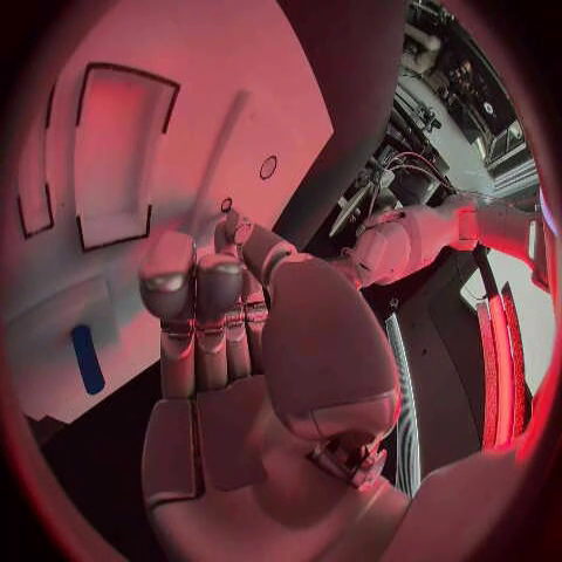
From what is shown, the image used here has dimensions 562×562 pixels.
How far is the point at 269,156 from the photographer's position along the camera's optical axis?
5.22 inches

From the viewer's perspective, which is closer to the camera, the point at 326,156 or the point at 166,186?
the point at 166,186

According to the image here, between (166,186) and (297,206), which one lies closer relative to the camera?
(166,186)

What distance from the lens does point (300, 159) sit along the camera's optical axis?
0.576ft

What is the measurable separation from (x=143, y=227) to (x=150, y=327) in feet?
0.453

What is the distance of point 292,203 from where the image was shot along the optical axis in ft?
0.829

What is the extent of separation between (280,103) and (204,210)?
3.72 inches

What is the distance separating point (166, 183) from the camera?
3.00 inches

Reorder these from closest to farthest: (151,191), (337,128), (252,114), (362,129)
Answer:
(151,191) → (252,114) → (337,128) → (362,129)

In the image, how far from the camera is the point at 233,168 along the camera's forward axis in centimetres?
11.1

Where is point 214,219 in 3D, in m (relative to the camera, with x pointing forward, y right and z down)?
(0.134, -0.057, -0.045)

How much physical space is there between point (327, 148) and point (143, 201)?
0.245 meters

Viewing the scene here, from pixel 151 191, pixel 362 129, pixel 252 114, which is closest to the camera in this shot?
pixel 151 191

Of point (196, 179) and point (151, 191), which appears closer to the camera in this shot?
point (151, 191)

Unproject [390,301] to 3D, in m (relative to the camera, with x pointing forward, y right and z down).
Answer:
(2.854, 2.415, 0.356)

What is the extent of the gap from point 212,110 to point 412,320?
351.4cm

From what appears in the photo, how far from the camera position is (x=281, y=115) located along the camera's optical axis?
0.106 meters

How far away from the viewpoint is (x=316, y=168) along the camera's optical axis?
0.229m

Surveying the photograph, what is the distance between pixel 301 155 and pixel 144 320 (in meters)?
0.242

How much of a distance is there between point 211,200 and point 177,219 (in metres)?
0.030

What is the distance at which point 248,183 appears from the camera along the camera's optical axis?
13.7 centimetres

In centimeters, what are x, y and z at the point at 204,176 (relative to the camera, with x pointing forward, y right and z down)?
(9.6, -5.2, -6.0)

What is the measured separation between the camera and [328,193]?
1.256 ft
